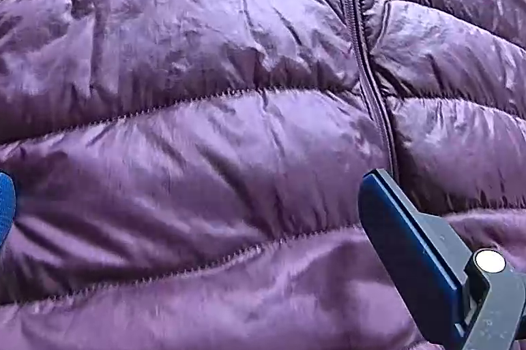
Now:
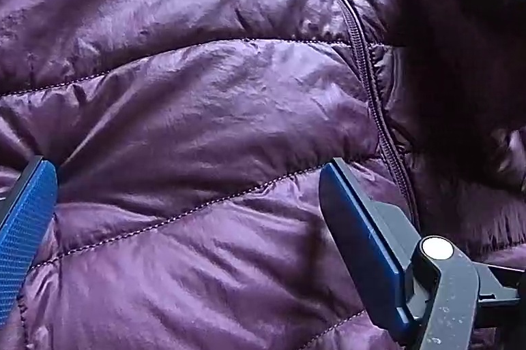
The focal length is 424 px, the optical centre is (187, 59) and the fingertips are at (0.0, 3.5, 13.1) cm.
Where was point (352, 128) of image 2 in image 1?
[327, 58]
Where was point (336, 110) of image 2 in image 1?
[311, 40]
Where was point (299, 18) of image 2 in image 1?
out of view
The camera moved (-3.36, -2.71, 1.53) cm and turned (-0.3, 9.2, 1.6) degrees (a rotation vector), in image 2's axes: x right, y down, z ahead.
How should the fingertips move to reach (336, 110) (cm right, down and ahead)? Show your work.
Match in image 1: (311, 40)
Lens distortion: small
Without the rotation = (311, 40) rotated by (0.3, -9.2, -1.6) degrees = (239, 36)
Parallax in x = 239 - 336 = -97 px
Pixels from centre = 239 - 187 = 52 px
Depth = (focal length · move right - pixels from centre · move ahead) / parallax = (424 · (-3.36) - 52 · 1.53) / (-97) = (-1424.64 - 79.56) / (-97) = -1504.2 / (-97) = 15.5 cm
Right of the camera ≈ 5.7 cm
Down from the camera ≈ 2.0 cm
From the fingertips = (right, down, depth) - fingertips = (5.7, 2.0, 15.5) - (0.0, 3.5, 13.1) = (5.7, -1.5, 2.4) cm
Between the fingers? no
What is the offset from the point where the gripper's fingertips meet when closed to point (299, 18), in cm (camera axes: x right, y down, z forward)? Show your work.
Match in image 1: out of view, so can't triangulate
Depth by eye ≈ 16.9 cm
Right of the camera ≈ 4.6 cm
Down from the camera ≈ -1.7 cm
From the fingertips = (right, down, depth) - fingertips = (4.6, -1.7, 16.9) - (0.0, 3.5, 13.1) = (4.6, -5.2, 3.8) cm
Between the fingers? no
